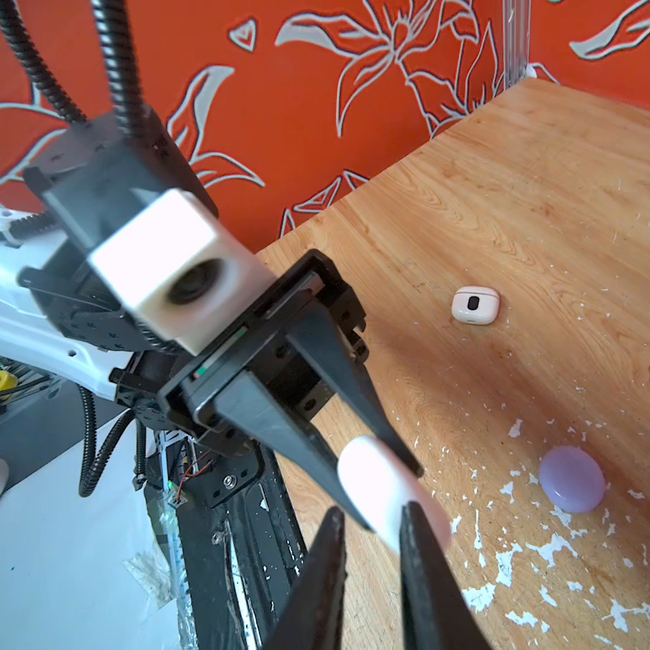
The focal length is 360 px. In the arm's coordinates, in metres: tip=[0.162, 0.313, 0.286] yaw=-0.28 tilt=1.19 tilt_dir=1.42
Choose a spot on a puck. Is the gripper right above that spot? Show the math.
Puck: pixel (571, 478)
Spot straight below the gripper: (471, 601)
Gap right in the picture ≈ 0.099 m
Gap up in the picture ≈ 0.073 m
Picture right, in the arm's axes = (cos(yaw), sin(yaw)) = (cos(-0.28), sin(-0.28)) = (0.961, -0.276)
Picture up, in the arm's axes = (-sin(yaw), cos(yaw)) = (0.276, 0.961)
Move = gap right × picture right + gap up × picture up = 0.099 × (0.961, -0.276) + 0.073 × (0.276, 0.961) = (0.115, 0.043) m
Target = tip + move = (0.162, 0.313) + (0.115, 0.043) = (0.277, 0.356) m
Length of the move = √(0.115² + 0.043²) = 0.123 m
Lined up (within 0.02 m)? 0.123 ≥ 0.02, so no
